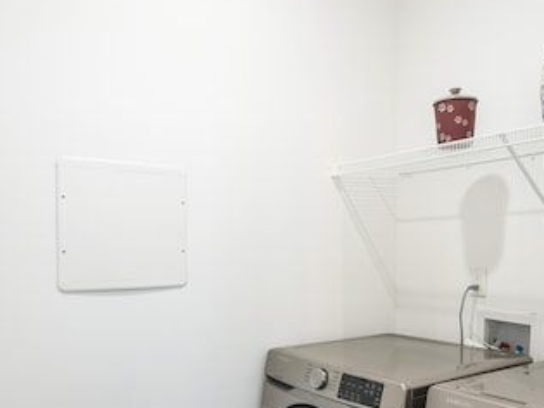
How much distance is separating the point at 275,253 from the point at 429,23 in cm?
125

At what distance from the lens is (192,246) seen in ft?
5.64

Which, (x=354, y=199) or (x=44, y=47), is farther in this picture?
(x=354, y=199)

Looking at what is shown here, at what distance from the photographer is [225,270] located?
5.88 ft

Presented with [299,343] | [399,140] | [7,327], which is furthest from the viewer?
[399,140]

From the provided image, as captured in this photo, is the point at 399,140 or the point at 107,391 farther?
the point at 399,140

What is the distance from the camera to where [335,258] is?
2.10 metres

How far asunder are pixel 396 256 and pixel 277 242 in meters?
0.69

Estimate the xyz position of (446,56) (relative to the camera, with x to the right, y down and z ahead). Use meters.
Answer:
(0.75, -0.62, 2.20)

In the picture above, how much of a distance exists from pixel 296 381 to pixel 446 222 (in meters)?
0.96

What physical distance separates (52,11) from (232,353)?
1.24 meters

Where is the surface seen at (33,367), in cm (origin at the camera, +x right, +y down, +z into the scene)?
(-69, 48, 139)

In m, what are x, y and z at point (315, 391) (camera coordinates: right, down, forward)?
(0.14, 0.61, 1.53)

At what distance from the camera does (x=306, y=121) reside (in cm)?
208

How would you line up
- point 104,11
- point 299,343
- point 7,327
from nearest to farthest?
point 7,327 → point 104,11 → point 299,343

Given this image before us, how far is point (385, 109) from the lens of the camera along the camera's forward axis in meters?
2.37

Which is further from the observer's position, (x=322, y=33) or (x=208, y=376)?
(x=322, y=33)

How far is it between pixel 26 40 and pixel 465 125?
145cm

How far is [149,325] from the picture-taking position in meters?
1.60

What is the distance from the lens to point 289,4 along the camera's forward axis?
2.07 metres

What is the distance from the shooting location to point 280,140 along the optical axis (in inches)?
78.3

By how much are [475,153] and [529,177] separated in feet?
0.80

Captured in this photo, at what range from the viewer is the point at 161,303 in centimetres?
163
